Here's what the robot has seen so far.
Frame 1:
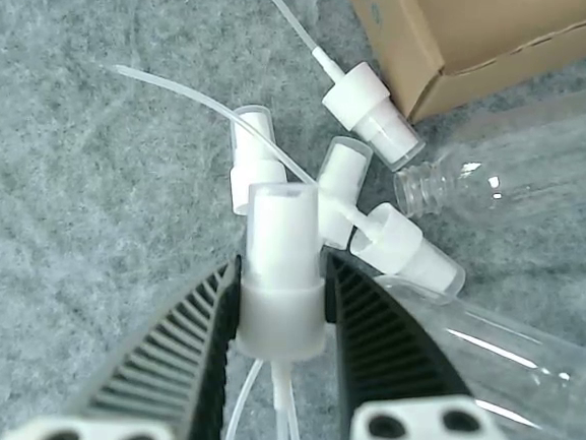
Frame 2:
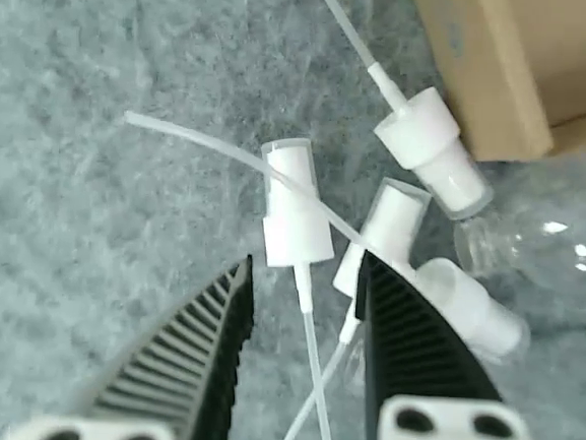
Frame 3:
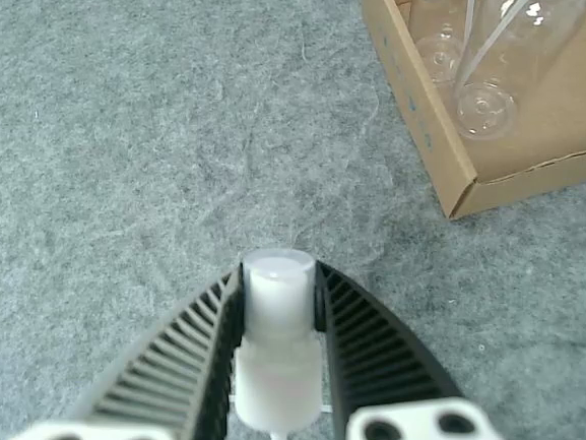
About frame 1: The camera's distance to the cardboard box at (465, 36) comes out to 182 mm.
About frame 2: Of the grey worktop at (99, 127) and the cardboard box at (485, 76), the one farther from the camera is the grey worktop.
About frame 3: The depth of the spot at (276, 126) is 298 mm.
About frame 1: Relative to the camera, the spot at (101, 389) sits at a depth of 87 mm.
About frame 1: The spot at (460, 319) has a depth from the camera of 170 mm.
